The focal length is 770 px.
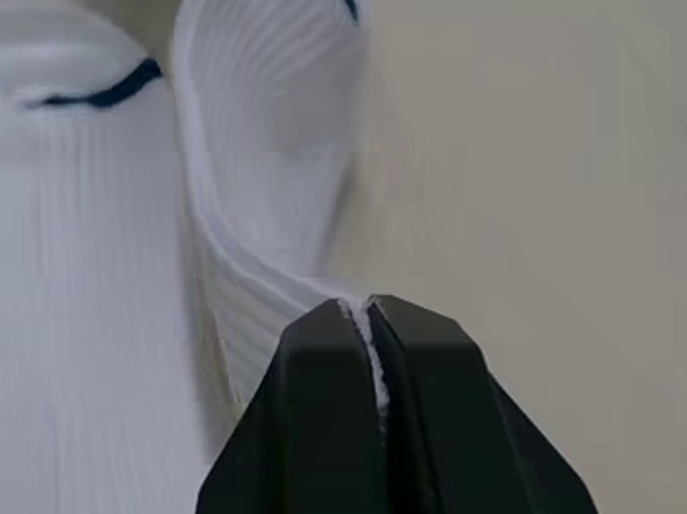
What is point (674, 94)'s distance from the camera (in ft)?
1.12

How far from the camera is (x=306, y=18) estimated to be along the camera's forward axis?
0.636 feet

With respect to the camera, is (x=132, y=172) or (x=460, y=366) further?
(x=132, y=172)

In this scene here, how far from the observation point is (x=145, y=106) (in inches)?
8.74

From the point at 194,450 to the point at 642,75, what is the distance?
0.892 feet

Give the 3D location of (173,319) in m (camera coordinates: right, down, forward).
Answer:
(-0.041, 0.015, 0.181)

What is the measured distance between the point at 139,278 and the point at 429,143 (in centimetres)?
11.5

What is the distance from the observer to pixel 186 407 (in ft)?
0.55

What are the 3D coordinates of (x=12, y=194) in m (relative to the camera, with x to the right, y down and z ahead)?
(-0.083, -0.016, 0.187)

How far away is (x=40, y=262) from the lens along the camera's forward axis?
17.8 cm

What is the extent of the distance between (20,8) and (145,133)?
0.06 meters

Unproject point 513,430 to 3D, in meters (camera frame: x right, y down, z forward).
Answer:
(0.015, 0.016, 0.071)

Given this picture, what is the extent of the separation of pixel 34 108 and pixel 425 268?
11.9 centimetres

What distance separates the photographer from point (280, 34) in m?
0.19

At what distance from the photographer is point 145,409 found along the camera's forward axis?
0.542 feet

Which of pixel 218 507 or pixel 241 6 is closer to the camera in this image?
pixel 218 507

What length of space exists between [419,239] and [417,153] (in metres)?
0.04

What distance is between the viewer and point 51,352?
0.542 ft

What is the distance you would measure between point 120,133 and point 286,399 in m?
0.16

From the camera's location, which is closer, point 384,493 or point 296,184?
point 384,493

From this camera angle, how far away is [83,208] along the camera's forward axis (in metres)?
0.19
